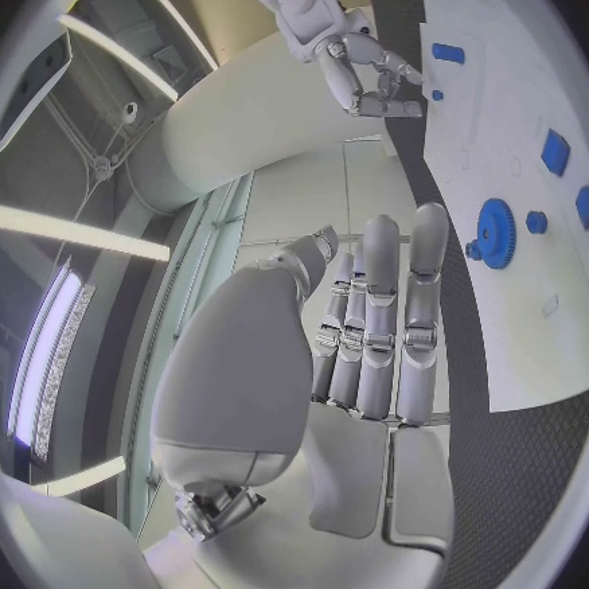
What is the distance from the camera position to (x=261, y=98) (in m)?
0.86

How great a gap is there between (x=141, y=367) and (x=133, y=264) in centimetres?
81.9

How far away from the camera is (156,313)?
145.5 centimetres

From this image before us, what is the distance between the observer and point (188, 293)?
180.9 cm

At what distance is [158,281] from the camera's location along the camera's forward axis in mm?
1471

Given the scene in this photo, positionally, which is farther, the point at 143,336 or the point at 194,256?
the point at 194,256

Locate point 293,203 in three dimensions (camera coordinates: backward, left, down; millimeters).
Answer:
(-1431, 5, -596)

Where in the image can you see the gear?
(495, 231)

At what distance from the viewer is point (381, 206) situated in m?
1.15

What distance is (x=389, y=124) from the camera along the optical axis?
438 millimetres

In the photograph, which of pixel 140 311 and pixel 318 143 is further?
pixel 140 311

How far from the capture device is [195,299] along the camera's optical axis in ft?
5.83

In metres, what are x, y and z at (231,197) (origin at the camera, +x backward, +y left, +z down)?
(-2.109, 0.786, -0.988)

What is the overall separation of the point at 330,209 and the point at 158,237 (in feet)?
5.69

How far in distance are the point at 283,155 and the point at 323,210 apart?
43.5 cm

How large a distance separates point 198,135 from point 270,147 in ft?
1.75

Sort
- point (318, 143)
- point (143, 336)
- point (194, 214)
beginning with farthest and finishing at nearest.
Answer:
point (194, 214), point (143, 336), point (318, 143)

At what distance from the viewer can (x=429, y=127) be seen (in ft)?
0.71
